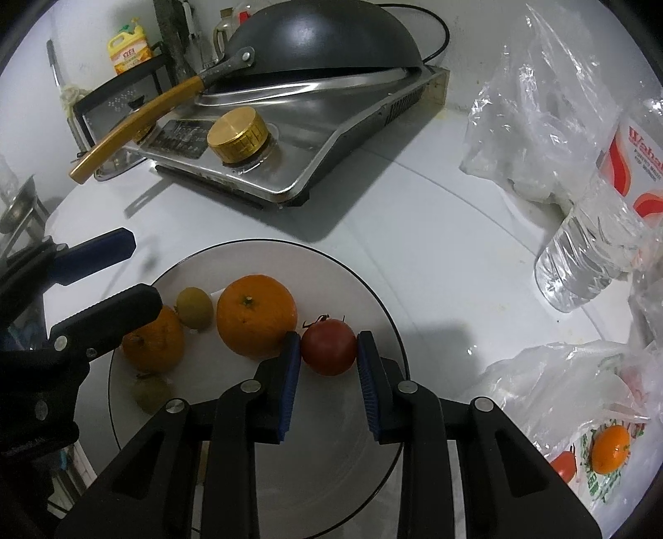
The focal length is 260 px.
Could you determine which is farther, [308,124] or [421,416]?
[308,124]

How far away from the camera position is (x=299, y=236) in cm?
20.1

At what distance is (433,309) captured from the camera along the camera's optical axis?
15.8 cm

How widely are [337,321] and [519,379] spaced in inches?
5.08

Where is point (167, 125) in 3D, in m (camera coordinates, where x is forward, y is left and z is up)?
(0.221, 0.190, 0.172)

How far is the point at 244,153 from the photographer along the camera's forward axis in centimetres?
14.2

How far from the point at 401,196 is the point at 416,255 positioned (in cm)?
6.8

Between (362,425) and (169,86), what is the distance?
1.110 m

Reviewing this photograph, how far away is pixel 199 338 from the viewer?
0.146m

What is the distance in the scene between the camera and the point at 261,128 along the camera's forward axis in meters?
0.139

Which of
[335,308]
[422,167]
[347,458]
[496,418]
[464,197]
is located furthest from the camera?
[422,167]

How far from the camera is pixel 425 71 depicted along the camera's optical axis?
0.262m

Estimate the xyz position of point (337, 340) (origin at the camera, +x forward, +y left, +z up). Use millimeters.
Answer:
(114, -5, -32)

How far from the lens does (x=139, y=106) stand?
347 millimetres

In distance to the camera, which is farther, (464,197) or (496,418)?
(464,197)

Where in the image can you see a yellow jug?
(129,50)

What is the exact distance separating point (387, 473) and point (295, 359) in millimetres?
66

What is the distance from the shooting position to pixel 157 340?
112mm
